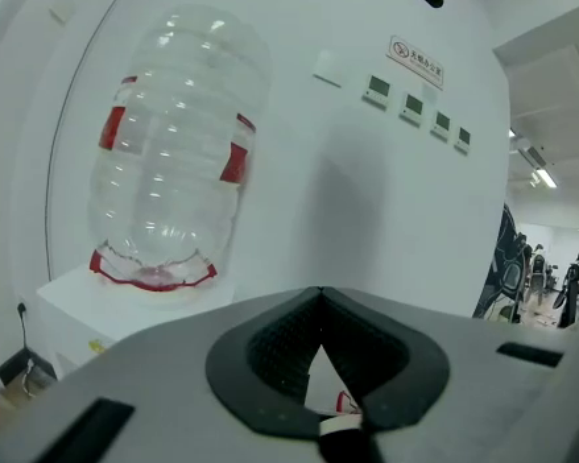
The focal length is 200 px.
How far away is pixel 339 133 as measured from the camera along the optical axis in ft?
1.538

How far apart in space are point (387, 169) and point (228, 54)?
1.565 ft

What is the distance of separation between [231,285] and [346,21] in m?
0.834

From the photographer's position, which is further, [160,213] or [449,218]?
[449,218]

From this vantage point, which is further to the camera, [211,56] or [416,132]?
[416,132]

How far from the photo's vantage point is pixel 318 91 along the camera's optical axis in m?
0.441

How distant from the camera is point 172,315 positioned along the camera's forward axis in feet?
0.969

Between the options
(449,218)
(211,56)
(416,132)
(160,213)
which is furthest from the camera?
(449,218)

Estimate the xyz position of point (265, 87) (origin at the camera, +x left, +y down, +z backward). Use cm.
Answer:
(4.6, -23.3, -27.6)

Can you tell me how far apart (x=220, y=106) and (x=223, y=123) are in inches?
0.90

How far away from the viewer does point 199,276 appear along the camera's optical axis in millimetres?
378

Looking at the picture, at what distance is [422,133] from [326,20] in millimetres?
479

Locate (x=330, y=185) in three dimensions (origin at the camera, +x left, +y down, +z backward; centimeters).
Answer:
(-10.4, -11.8, -49.4)

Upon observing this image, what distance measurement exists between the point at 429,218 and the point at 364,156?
304 mm

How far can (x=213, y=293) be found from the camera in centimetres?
40.1

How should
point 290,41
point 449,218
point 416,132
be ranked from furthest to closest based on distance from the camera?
1. point 449,218
2. point 416,132
3. point 290,41

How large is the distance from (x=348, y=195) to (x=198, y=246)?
0.378 meters

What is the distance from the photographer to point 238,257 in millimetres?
503

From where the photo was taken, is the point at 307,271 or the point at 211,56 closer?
the point at 211,56

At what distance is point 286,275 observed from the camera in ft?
1.725

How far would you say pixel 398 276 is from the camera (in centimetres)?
56.9

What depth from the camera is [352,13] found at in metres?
0.387

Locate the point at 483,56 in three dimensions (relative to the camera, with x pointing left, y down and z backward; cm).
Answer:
(-91.4, -80.6, -44.0)
